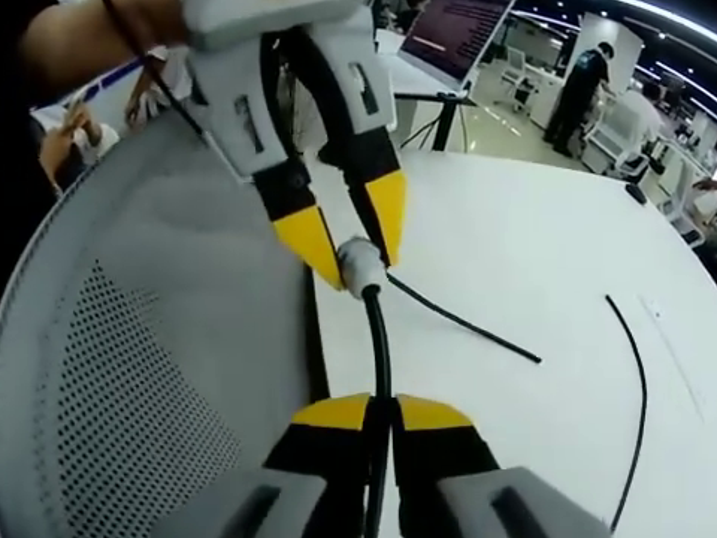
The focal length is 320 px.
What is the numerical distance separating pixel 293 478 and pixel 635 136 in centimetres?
296.1

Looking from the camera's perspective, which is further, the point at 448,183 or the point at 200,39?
the point at 448,183

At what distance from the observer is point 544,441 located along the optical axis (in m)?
0.250

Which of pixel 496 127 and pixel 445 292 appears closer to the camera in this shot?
pixel 445 292

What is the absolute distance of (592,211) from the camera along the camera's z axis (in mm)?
590

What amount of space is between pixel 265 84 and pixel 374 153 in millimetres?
58

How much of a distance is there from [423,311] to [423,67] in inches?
22.68

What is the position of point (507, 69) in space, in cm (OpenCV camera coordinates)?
(213.0, -294.9, 358.9)

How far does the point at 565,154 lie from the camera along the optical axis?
2906 millimetres

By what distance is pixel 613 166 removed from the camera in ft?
6.739

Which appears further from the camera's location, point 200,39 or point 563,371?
point 563,371

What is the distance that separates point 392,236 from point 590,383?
1.138ft

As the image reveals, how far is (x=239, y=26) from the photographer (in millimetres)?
86

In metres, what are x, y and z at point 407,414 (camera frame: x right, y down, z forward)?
(0.015, 0.049, 0.097)

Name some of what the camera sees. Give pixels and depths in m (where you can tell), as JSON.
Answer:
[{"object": "gland", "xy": [356, 262], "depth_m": 0.141}, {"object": "cable", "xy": [377, 336]}]

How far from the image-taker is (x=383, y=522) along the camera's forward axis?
197mm

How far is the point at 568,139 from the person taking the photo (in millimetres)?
2798

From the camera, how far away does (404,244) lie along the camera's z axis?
1.402 feet
